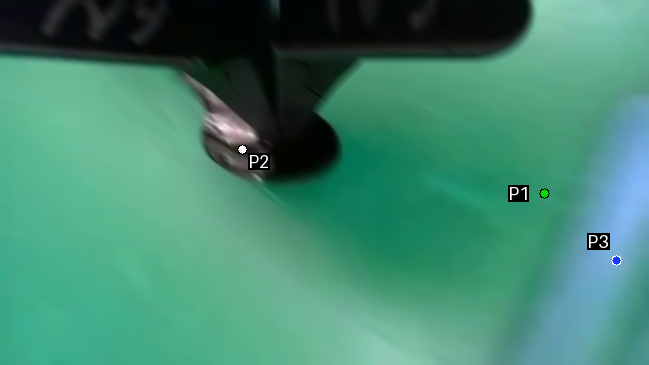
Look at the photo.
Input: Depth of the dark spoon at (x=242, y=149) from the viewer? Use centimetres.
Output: 11.6
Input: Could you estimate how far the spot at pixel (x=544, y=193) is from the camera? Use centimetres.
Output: 9.8
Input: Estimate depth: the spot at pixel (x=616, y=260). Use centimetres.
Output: 9.0
